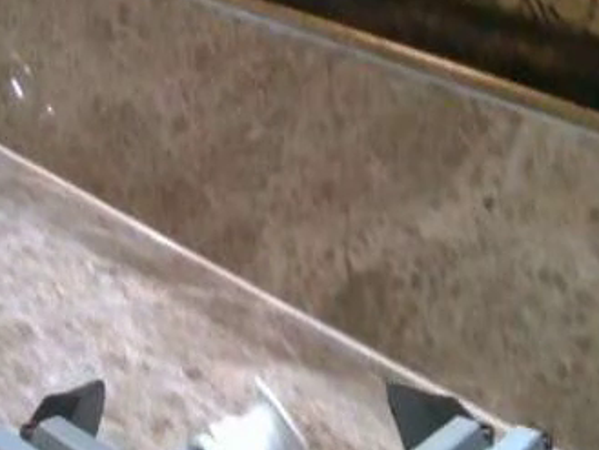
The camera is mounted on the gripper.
Camera distance of pixel (592, 234)?
A) 667 mm
B) 308 mm
Answer: B)
Give me the depth of pixel (510, 57).
A) 664 mm
B) 307 mm
C) 3102 mm
D) 1435 mm
Answer: B)
Estimate how far from the lens pixel (60, 62) is.
A) 402 mm
B) 834 mm
Answer: A)
Compute the norm of the vector from pixel (60, 62) to pixel (228, 228).
A) 155 mm
B) 333 mm
Answer: A)
How much distance separates the camera from pixel (228, 228)?
A) 374 mm
B) 675 mm
Answer: A)
distance from pixel (330, 276) to pixel (77, 257)?
A) 84 mm
B) 270 mm
C) 485 mm
D) 150 mm
Answer: D)
